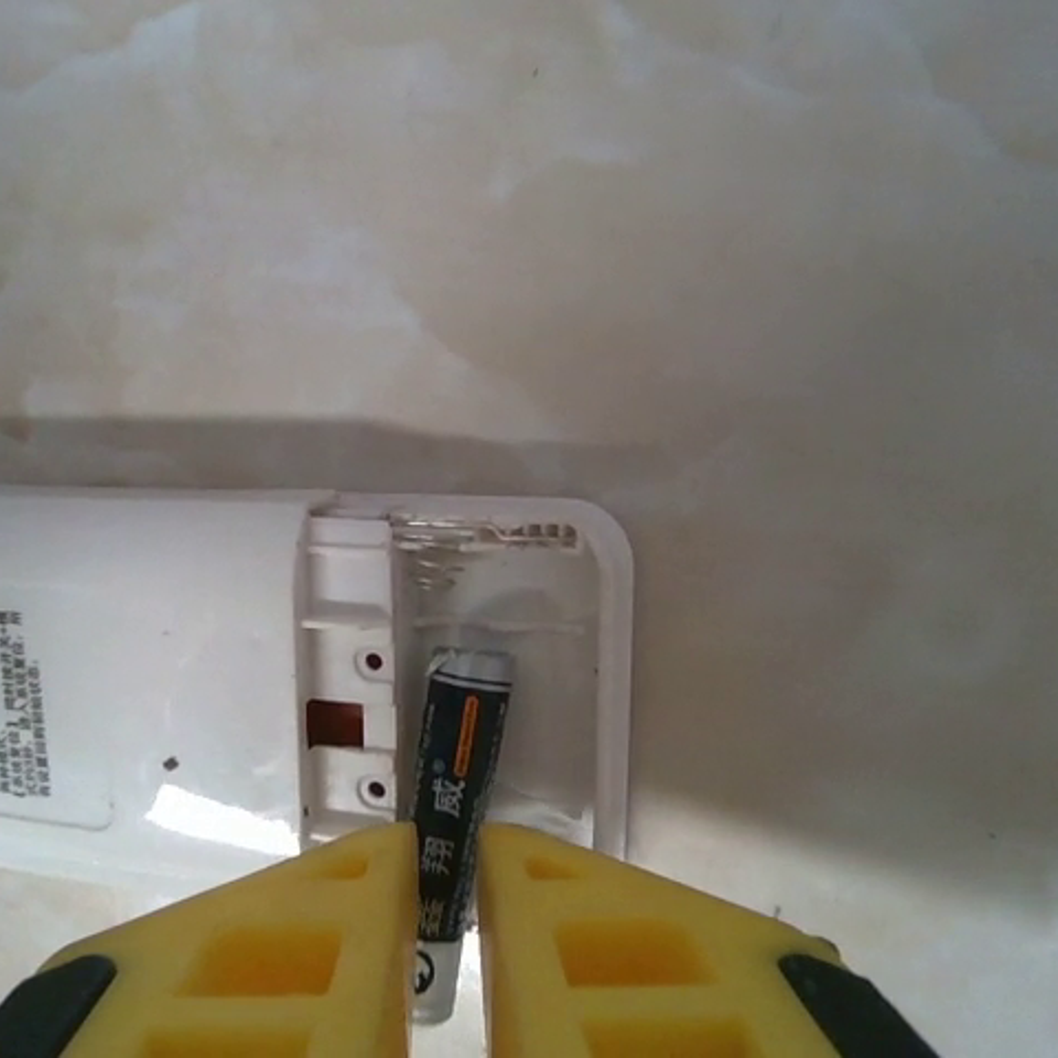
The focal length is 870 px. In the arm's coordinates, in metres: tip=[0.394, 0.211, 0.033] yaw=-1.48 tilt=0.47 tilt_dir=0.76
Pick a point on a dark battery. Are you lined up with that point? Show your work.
Dark battery: at (457, 750)
Spot straight below the gripper: (465, 841)
Gap right in the image ≈ -0.001 m
Gap up in the image ≈ 0.010 m
Image right, in the arm's axes = (cos(yaw), sin(yaw)) = (cos(-1.48), sin(-1.48)) = (0.091, -0.996)
Image up, in the arm's axes = (-sin(yaw), cos(yaw)) = (0.996, 0.091)
Move = gap right × image right + gap up × image up = -0.001 × (0.091, -0.996) + 0.010 × (0.996, 0.091) = (0.010, 0.002) m
Target = tip + move = (0.394, 0.211) + (0.010, 0.002) = (0.404, 0.213) m
Length of the move = √(0.010² + 0.002²) = 0.010 m
Lined up (within 0.02 m)? 0.010 < 0.02, so yes
